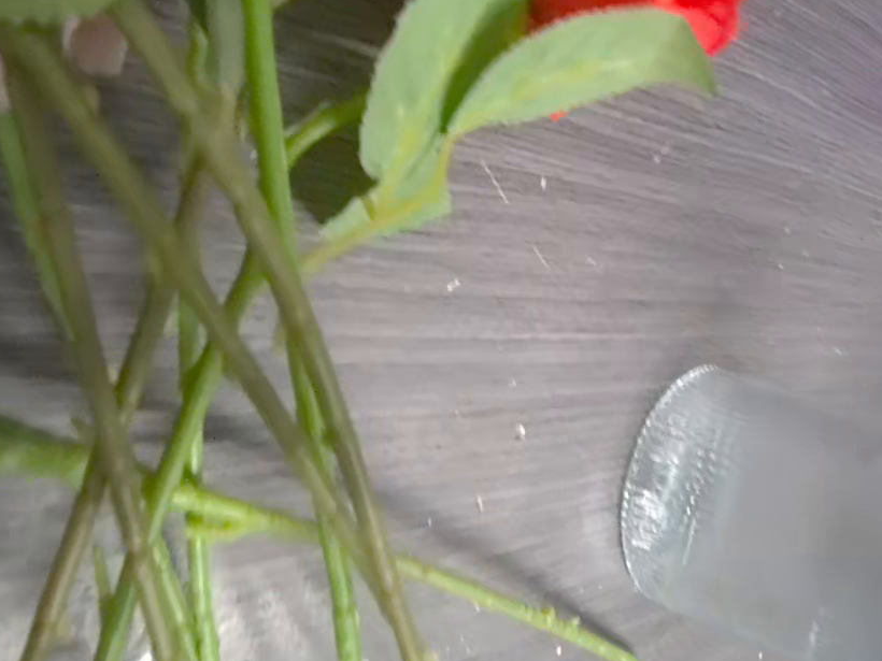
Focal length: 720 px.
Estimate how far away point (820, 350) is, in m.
0.344
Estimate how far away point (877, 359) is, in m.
0.385
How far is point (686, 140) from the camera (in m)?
0.254
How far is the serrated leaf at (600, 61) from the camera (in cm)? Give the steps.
Physical size ~ 4.6 cm
Edges: (477, 82), (701, 44)
Size in pixels = sqrt((701 - 477)**2 + (82 - 44)**2) = 227 px
Distance = focal length * physical size / size in pixels = 720 * 4.6 / 227 = 14.6 cm
